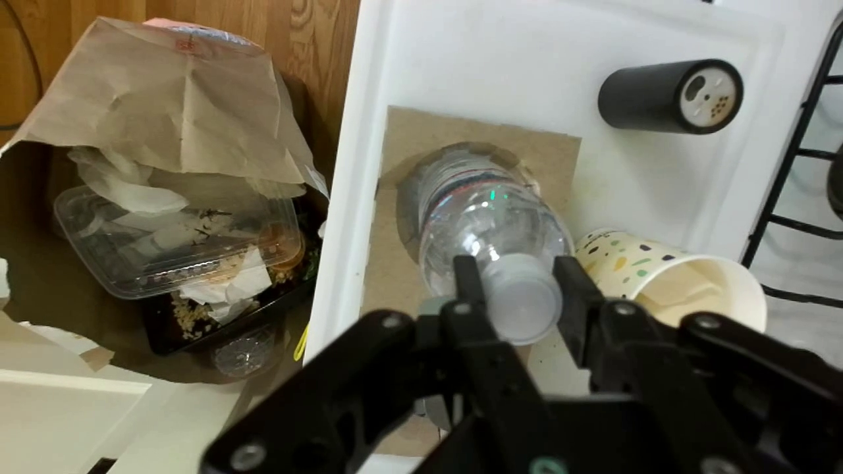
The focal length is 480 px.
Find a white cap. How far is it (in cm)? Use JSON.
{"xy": [522, 290], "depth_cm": 15.2}
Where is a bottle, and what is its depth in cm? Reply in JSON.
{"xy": [487, 221], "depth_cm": 18.6}
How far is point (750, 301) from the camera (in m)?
0.270
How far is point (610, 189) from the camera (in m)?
0.357
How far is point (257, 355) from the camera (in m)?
0.573
